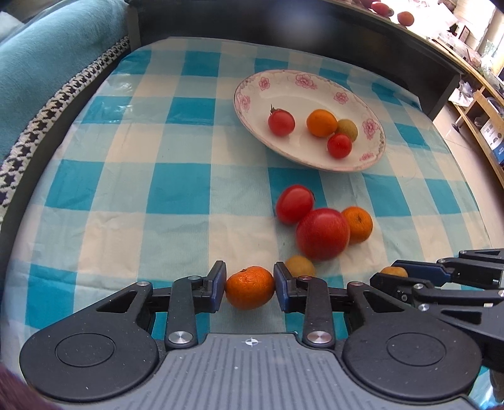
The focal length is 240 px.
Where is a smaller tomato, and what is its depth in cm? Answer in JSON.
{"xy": [296, 201], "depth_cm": 18.8}
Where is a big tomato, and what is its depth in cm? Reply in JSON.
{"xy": [323, 234], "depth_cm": 16.5}
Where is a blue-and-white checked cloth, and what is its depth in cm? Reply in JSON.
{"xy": [156, 185], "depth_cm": 20.0}
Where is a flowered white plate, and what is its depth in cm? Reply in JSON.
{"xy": [300, 93], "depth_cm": 28.8}
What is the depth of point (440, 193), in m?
0.247
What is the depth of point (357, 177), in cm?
24.2
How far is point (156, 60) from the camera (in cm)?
28.6
